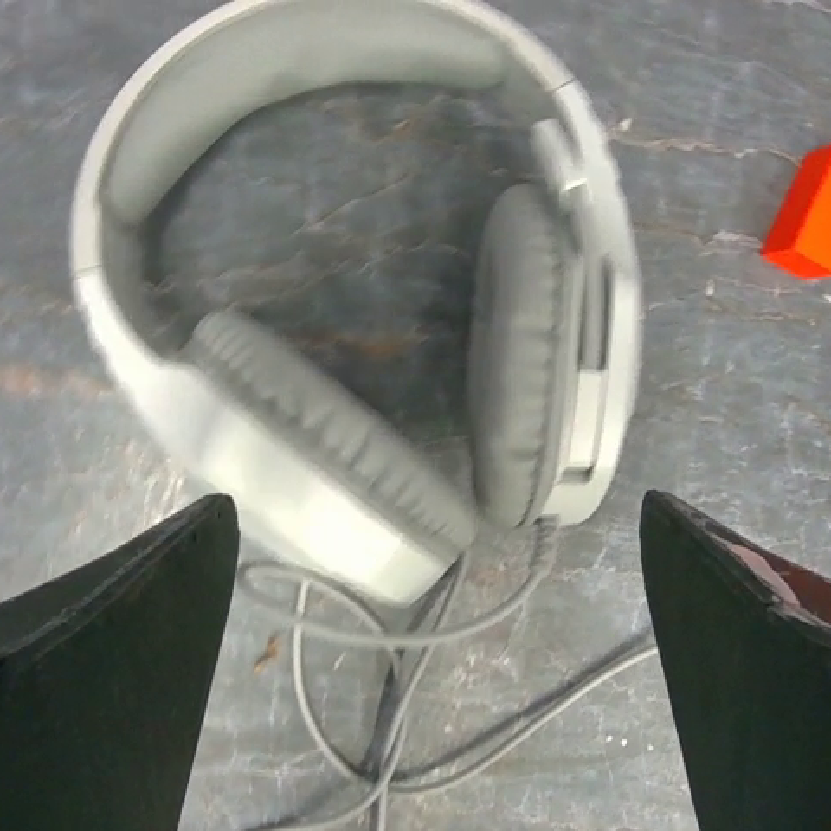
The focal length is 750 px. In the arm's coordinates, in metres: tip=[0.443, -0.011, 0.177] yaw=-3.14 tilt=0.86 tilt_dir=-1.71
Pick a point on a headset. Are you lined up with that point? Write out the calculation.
Headset: pixel (350, 506)
Where the gripper would land if lowered straight down: (399, 474)
Error right in the image ~ -0.015 m
Error up in the image ~ -0.009 m
Image right, in the arm's axes = (cos(yaw), sin(yaw)) = (cos(-3.14), sin(-3.14)) = (-1.000, -0.002)
Image up, in the arm's axes = (-sin(yaw), cos(yaw)) = (0.002, -1.000)
Move = error right * image right + error up * image up = -0.015 * (-1.000, -0.002) + (-0.009) * (0.002, -1.000) = (0.015, 0.009) m
Target = tip + move = (0.443, -0.011) + (0.015, 0.009) = (0.458, -0.002) m
Length of the move = sqrt(0.015**2 + 0.009**2) = 0.017 m
Lined up (within 0.02 m)? 0.017 < 0.02, so yes
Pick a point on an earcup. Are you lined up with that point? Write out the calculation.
Earcup: pixel (518, 380)
Where the gripper would land if lowered straight down: (399, 474)
Error right in the image ~ 0.034 m
Error up in the image ~ 0.027 m
Image right, in the arm's axes = (cos(yaw), sin(yaw)) = (cos(-3.14), sin(-3.14)) = (-1.000, -0.002)
Image up, in the arm's axes = (-sin(yaw), cos(yaw)) = (0.002, -1.000)
Move = error right * image right + error up * image up = 0.034 * (-1.000, -0.002) + 0.027 * (0.002, -1.000) = (-0.034, -0.027) m
Target = tip + move = (0.443, -0.011) + (-0.034, -0.027) = (0.409, -0.038) m
Length of the move = sqrt((-0.034)**2 + (-0.027)**2) = 0.043 m
Lined up (within 0.02 m)? 0.043 >= 0.02, so no
